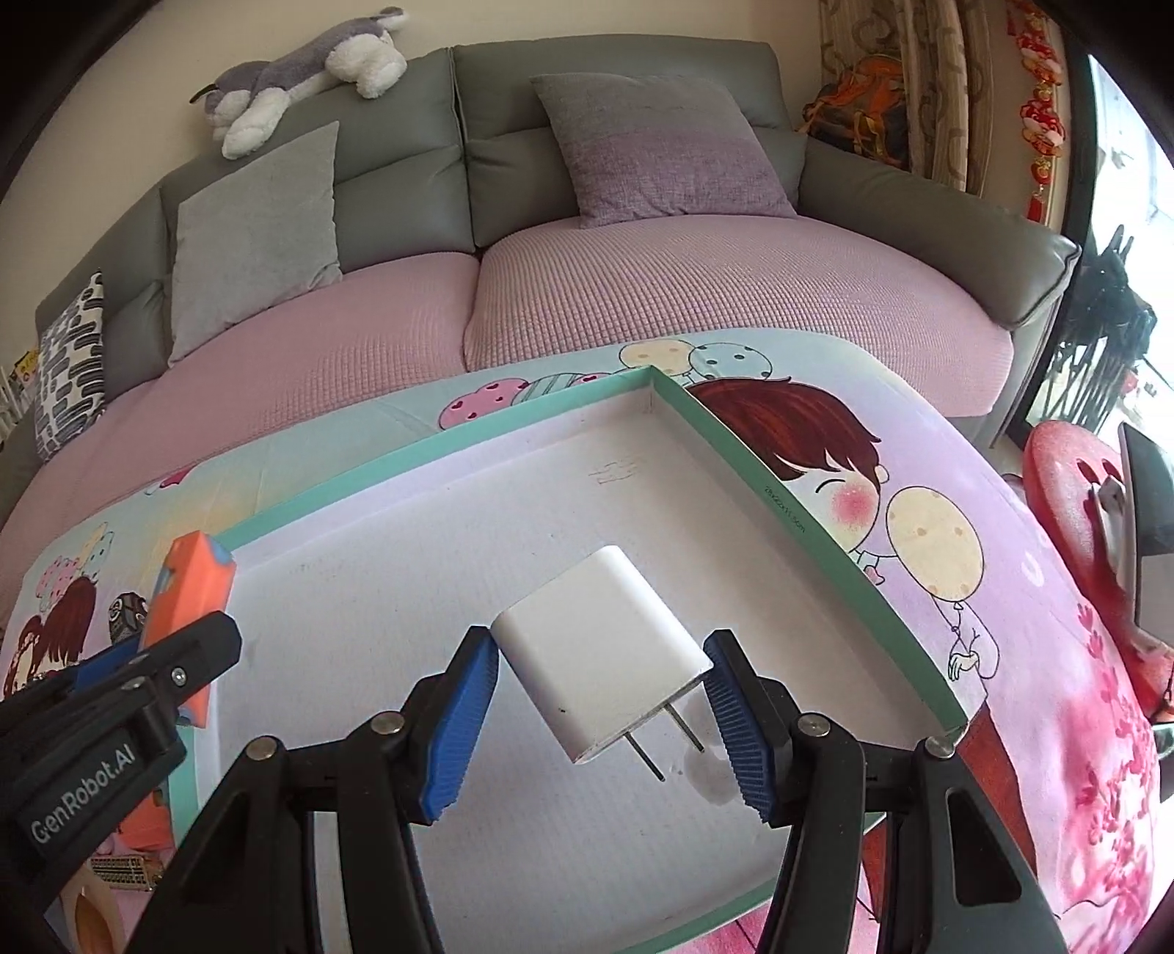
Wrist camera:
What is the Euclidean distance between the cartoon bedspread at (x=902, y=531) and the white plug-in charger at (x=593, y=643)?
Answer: About 16.7 cm
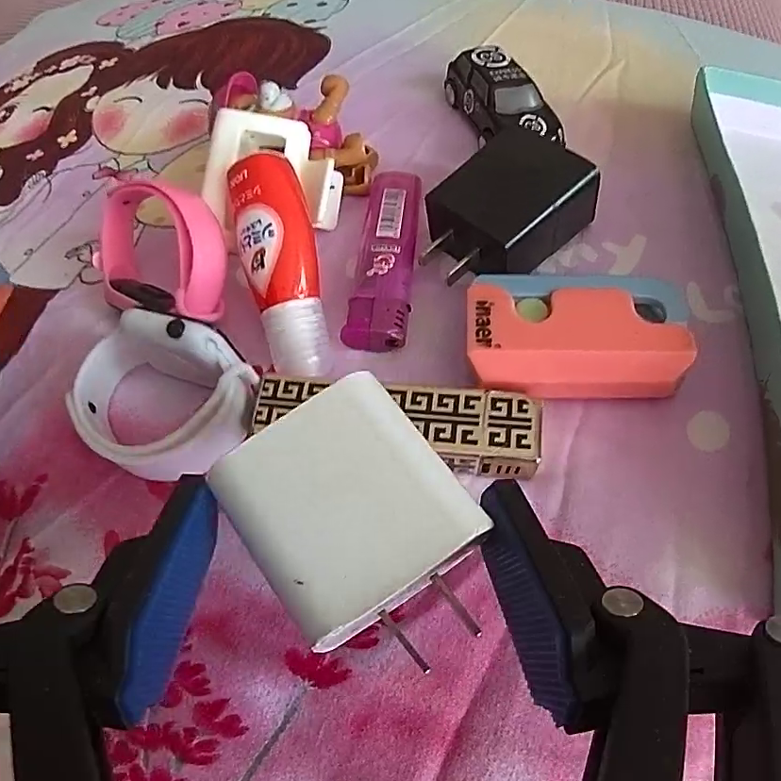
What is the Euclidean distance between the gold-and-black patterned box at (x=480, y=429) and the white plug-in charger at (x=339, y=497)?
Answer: About 5.7 cm
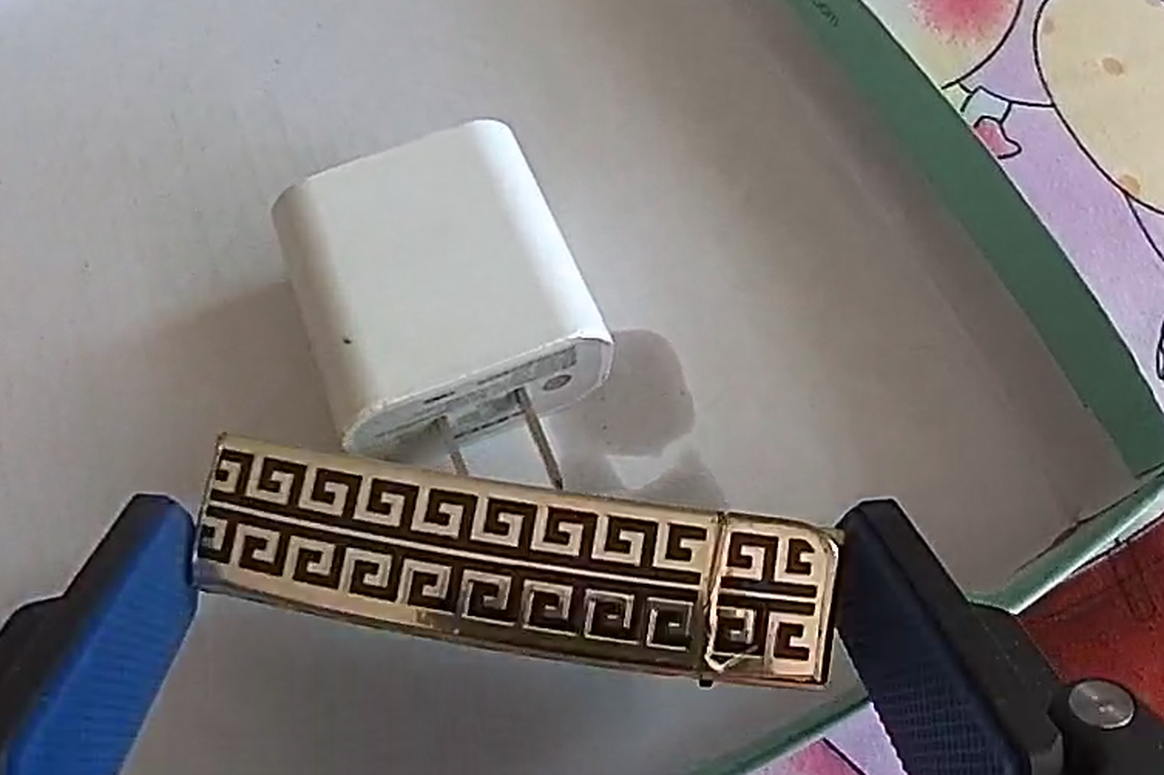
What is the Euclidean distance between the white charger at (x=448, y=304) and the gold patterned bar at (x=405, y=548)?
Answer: About 4.0 cm
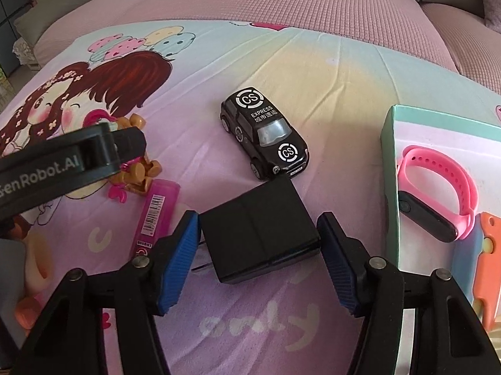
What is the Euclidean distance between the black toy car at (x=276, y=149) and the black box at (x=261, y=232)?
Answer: About 5.3 cm
